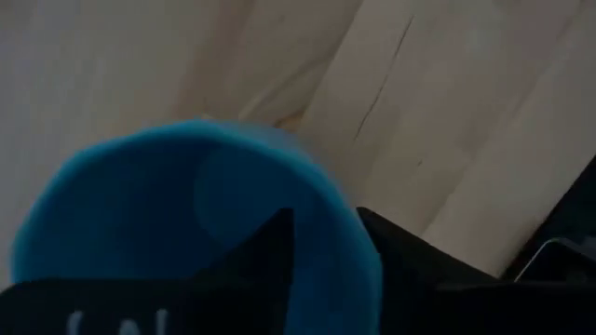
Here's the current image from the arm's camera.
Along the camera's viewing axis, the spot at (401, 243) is 8 centimeters out.
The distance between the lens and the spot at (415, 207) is 17 centimeters.
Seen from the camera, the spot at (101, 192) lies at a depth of 8 centimeters.
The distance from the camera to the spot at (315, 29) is 15 centimeters.
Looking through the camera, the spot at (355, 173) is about 17 centimeters away.
